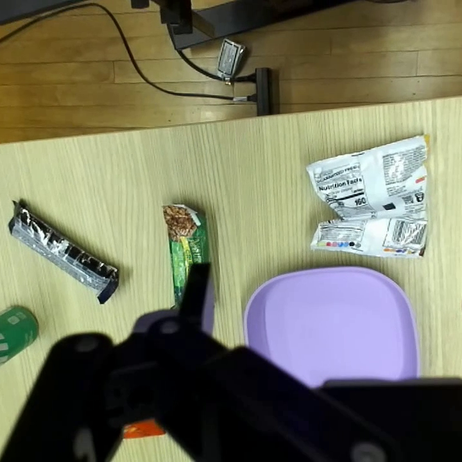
Question: Which side edge of the image, left or right, would the purple plate at pixel column 328, row 315 reach first if pushed sideways along the shortest route out?
1: left
2: right
Answer: 2

Question: To set a sponge in the same half of the image as the purple plate at pixel column 328, row 315, should the robot put it in the left or right half?
1: right
2: left
Answer: 1

Question: Suppose the image is cut in two down the middle and only the left piece is saved. Is the white snack bag at pixel column 367, row 181 in the saved piece?
1: yes
2: no
Answer: 2

